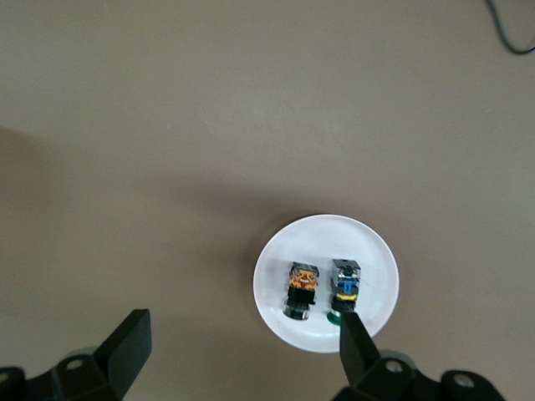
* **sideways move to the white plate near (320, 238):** Right: 8 centimeters.
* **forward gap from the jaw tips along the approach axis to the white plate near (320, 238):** 25 centimeters.
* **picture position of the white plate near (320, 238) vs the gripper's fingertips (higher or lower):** Higher.
